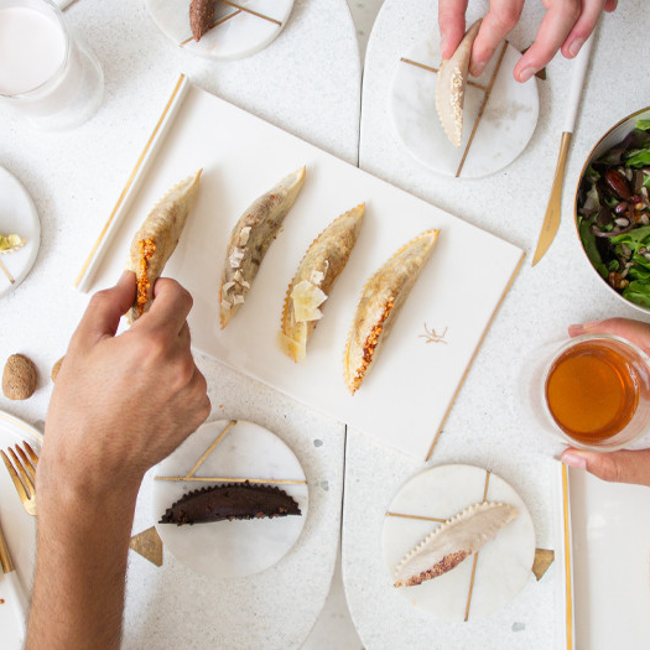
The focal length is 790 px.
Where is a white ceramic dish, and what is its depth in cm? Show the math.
Location: (325, 195)
Endpoints: (145, 155), (466, 370)
Size in the image = sqrt((466 - 145)^2 + (370 - 155)^2) = 386 px
Physical size: about 27.4 cm
Distance from the camera = focal length * physical size / size in the image = 790 * 27.4 / 386 = 56.1 cm
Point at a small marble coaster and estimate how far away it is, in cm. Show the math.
Location: (476, 570)
Endpoints: (416, 476), (502, 606)
Size in the image = sqrt((502 - 416)^2 + (606 - 476)^2) = 156 px
Physical size: about 10.8 cm
Distance from the camera = focal length * physical size / size in the image = 790 * 10.8 / 156 = 54.7 cm
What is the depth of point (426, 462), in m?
0.554
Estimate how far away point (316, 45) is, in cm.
57.2
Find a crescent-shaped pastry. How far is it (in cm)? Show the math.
Location: (384, 303)
Endpoints: (347, 389), (432, 229)
Size in the image = sqrt((432 - 347)^2 + (389 - 229)^2) = 181 px
Physical size: about 12.4 cm
Distance from the camera = focal length * physical size / size in the image = 790 * 12.4 / 181 = 54.1 cm
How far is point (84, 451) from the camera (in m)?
0.484
